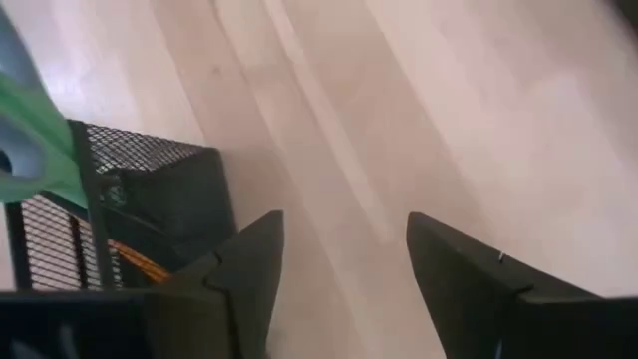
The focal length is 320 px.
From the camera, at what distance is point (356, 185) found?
206 mm

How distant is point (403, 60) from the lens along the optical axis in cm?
20.1

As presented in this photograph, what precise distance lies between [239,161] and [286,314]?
0.370ft

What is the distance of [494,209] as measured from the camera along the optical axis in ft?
0.584

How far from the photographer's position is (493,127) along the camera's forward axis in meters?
0.181

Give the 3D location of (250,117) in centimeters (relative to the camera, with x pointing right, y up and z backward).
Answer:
(-4.9, 4.5, -23.6)

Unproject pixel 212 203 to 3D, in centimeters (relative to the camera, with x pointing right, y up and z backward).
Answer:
(-7.1, -1.7, -21.9)

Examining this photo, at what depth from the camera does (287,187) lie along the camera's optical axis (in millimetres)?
223

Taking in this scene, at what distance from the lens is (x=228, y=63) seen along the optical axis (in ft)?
0.805

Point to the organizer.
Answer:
(150,199)

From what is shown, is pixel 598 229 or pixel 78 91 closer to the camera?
pixel 598 229

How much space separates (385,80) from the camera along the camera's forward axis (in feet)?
0.669

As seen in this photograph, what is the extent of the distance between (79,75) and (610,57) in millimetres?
404

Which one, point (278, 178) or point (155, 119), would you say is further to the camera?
point (155, 119)

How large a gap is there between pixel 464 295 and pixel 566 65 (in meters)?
0.164

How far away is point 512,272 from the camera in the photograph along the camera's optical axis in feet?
0.218

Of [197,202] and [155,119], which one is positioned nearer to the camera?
[197,202]

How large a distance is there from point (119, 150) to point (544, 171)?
0.738 feet
